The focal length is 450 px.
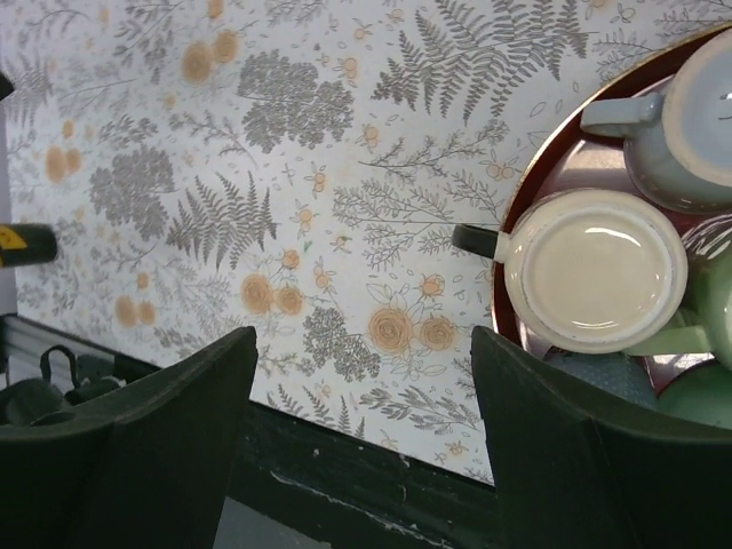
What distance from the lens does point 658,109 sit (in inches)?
8.42

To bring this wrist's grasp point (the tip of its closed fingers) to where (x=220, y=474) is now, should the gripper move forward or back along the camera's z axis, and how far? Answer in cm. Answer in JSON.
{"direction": "back", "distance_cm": 3.5}

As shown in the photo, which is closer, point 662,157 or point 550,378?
point 550,378

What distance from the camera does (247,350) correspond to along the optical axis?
0.140 m

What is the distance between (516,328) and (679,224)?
12.1cm

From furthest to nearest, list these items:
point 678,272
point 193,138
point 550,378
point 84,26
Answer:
1. point 84,26
2. point 193,138
3. point 678,272
4. point 550,378

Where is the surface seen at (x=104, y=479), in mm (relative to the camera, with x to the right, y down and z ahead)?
(-38, 29, 65)

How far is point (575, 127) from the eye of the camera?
281mm

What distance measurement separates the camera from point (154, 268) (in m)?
0.513

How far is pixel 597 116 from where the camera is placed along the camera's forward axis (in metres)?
0.249

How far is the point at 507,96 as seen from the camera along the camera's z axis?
0.315 m

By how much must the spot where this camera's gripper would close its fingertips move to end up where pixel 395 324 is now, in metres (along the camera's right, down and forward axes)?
(0.026, 0.019, 0.230)

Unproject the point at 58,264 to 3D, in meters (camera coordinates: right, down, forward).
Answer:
(-0.419, -0.020, 0.606)

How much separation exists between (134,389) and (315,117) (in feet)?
1.110

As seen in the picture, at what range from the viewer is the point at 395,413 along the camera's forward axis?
391mm

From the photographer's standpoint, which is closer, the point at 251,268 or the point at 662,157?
the point at 662,157

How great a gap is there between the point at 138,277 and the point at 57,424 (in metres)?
0.508

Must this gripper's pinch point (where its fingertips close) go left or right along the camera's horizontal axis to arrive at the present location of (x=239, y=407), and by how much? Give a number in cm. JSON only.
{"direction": "left", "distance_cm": 3.6}

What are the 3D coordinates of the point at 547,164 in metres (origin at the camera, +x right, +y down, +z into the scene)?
(0.119, -0.076, 0.294)

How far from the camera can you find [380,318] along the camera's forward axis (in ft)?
1.264

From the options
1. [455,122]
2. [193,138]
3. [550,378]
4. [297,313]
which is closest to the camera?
[550,378]

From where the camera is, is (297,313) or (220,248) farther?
(220,248)

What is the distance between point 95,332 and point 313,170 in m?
0.398

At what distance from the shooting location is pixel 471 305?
0.347 m

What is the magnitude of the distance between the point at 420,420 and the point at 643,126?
0.268 metres

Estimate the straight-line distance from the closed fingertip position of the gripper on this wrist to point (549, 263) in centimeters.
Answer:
12.3

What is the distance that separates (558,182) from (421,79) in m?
0.130
